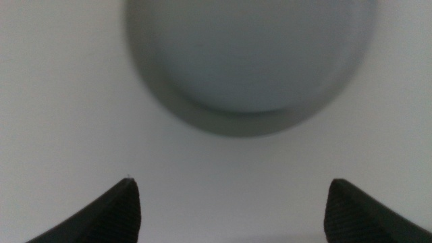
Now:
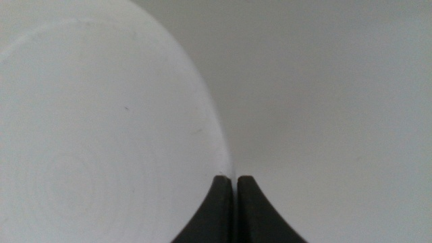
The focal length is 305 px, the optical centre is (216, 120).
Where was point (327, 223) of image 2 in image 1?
out of view
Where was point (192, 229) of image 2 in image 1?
on the gripper
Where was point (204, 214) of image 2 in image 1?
on the gripper
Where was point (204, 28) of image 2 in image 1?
out of view
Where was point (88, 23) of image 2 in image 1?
out of view
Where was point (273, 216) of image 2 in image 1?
on the gripper
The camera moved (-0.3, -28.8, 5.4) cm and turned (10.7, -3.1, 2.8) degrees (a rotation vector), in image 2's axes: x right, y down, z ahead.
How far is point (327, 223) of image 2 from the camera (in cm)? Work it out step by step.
In image 1: out of view, so can't triangulate
Depth by eye ≈ 21.8 cm
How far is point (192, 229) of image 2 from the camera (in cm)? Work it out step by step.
In image 1: it moves with the camera, so can't triangulate
Depth by eye ≈ 7.9 cm
